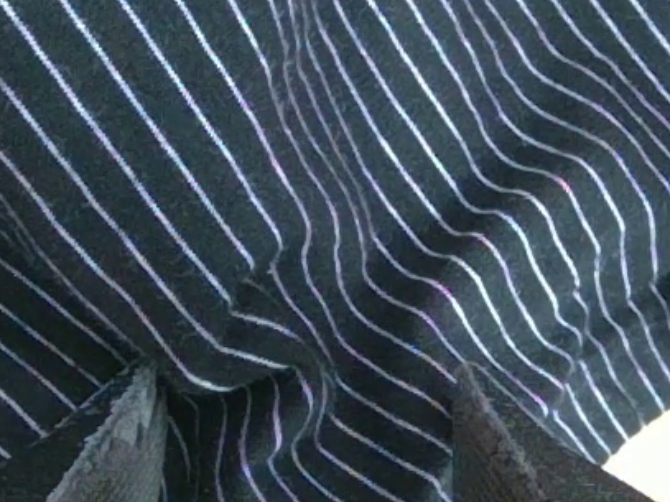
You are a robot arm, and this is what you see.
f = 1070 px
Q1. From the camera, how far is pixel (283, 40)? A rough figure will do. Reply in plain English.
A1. I'd estimate 13cm.

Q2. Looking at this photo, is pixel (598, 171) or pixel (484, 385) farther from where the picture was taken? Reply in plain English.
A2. Pixel (598, 171), it's more distant.

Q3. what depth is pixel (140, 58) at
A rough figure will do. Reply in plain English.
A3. 12cm.

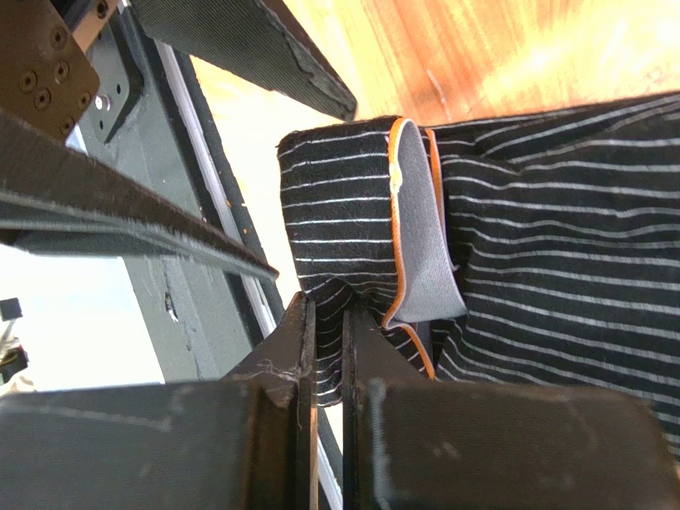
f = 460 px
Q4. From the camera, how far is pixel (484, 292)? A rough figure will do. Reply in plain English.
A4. I'd estimate 14cm.

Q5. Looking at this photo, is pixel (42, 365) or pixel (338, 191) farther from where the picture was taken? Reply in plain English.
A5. Pixel (42, 365), it's more distant.

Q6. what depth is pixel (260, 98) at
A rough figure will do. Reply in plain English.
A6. 21cm.

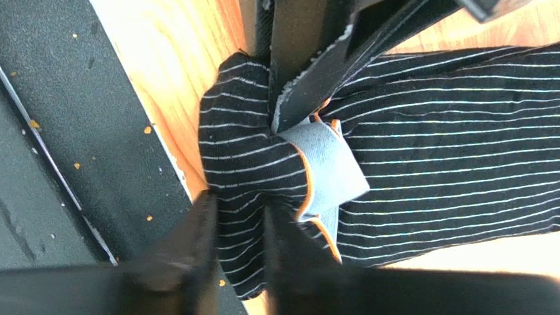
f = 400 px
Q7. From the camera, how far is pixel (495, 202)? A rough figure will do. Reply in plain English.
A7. I'd estimate 19cm.

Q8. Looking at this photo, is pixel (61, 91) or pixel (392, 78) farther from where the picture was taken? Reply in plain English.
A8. Pixel (392, 78), it's more distant.

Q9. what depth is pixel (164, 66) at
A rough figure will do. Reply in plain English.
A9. 14cm.

